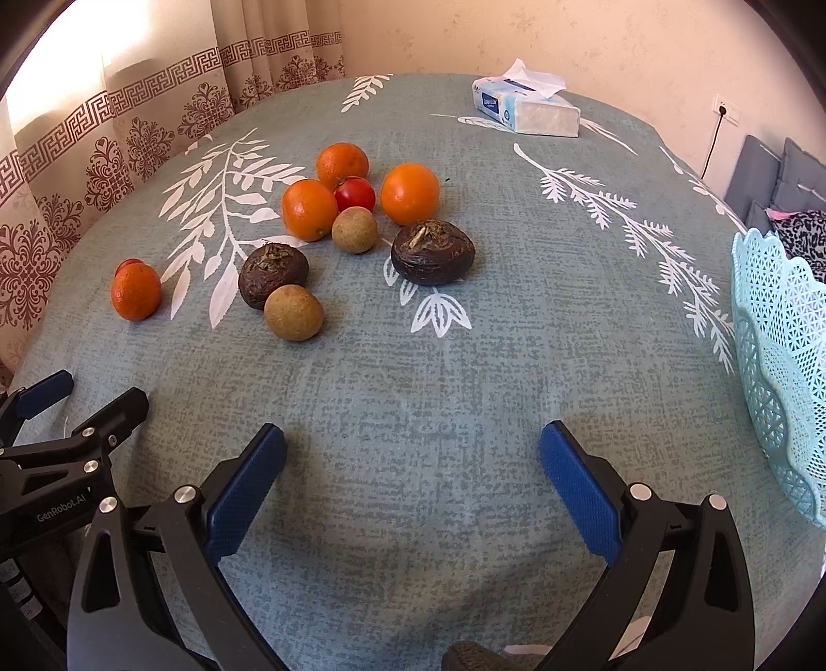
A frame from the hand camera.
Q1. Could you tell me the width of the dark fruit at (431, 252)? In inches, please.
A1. 1.6 inches

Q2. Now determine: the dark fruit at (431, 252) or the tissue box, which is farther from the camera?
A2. The tissue box

